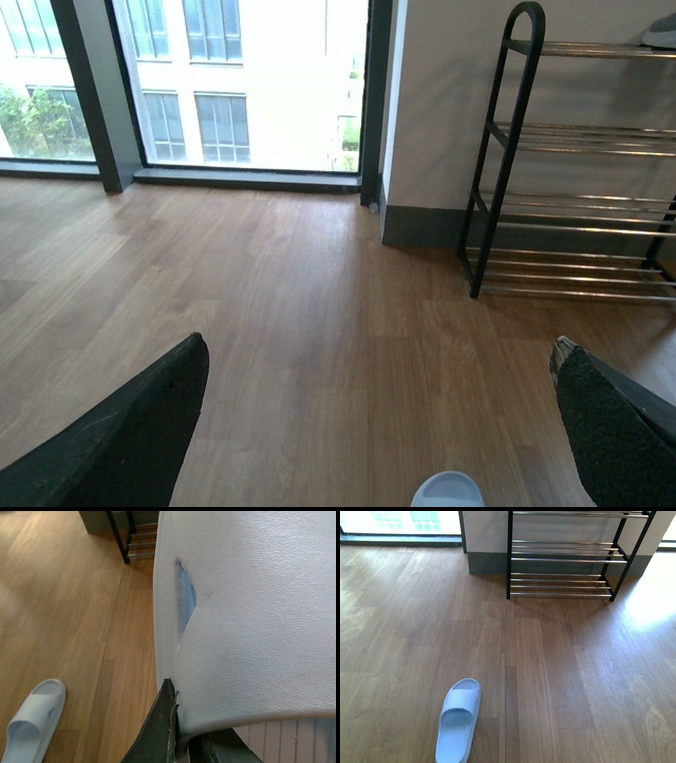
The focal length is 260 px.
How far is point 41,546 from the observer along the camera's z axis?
1064mm

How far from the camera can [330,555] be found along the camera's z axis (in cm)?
7.2

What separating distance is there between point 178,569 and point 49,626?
790mm

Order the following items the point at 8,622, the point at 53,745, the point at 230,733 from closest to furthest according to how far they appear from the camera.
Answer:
the point at 230,733, the point at 53,745, the point at 8,622

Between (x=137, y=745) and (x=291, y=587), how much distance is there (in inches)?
2.22

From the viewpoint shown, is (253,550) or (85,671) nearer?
(253,550)

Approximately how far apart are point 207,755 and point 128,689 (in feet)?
1.894

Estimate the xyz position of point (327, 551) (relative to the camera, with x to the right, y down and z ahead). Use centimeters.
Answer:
(4.5, -2.4, 7.2)

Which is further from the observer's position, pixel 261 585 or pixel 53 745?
pixel 53 745

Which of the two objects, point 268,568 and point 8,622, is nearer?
point 268,568

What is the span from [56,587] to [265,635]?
94.0 cm

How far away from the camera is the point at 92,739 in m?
0.568

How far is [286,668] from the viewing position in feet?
0.198

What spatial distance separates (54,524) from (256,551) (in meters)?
1.317

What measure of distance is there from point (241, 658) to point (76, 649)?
0.710 meters

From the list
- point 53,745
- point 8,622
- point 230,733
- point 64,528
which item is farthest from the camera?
point 64,528

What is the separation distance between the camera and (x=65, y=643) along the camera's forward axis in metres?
0.734

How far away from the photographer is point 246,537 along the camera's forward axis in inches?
2.87

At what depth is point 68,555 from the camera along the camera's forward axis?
0.985m

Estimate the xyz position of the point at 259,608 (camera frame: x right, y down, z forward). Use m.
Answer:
(0.023, -0.007, 0.065)

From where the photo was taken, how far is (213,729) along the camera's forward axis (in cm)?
6.4

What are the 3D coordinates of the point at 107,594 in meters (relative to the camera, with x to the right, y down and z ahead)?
(-0.194, -0.137, 0.820)

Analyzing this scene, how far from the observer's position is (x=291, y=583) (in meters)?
0.067
